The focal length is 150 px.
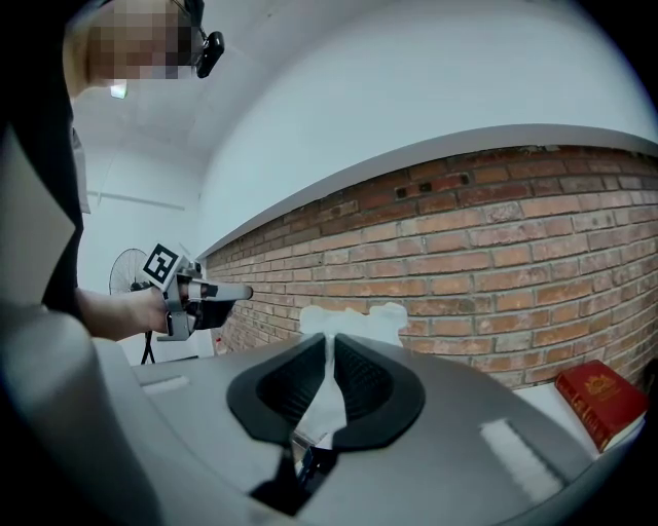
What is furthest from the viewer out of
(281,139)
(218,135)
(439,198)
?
(218,135)

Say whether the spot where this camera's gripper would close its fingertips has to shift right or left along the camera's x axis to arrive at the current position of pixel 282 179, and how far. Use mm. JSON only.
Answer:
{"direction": "left", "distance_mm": 193}

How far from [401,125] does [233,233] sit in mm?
1006

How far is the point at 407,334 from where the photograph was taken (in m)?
0.41

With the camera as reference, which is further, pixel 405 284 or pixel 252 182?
pixel 252 182

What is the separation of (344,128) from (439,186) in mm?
340

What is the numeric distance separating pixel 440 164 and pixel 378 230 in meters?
0.29

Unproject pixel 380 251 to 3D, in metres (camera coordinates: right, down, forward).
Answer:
(0.154, -0.031, 0.474)

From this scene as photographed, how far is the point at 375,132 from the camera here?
13.53 inches

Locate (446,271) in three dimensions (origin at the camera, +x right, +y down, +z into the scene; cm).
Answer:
(30.9, 2.9, 36.2)

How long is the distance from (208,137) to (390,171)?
2.77 meters

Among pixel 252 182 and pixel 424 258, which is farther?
pixel 252 182

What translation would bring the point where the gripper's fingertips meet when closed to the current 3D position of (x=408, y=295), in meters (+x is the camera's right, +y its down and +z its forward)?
(0.229, 0.047, 0.310)

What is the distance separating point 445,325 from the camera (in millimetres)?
350

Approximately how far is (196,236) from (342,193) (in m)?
2.14

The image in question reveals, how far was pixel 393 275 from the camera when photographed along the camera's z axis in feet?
1.47

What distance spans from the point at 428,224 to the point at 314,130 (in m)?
0.52

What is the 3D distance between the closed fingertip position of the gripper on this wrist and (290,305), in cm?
64.1

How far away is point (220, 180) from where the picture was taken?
45.67 inches

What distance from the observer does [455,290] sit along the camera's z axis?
1.128 ft

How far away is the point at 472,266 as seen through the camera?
32.3 centimetres

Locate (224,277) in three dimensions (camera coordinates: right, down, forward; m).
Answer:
(-0.988, 0.157, 1.253)

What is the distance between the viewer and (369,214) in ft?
1.64

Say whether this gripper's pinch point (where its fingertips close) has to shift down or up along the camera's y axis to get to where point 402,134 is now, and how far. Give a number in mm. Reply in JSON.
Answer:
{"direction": "up", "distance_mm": 370}

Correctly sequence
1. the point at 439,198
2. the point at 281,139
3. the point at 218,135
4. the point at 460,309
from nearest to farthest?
the point at 460,309 < the point at 439,198 < the point at 281,139 < the point at 218,135

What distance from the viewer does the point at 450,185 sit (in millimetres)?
354

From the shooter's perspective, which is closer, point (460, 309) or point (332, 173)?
point (460, 309)
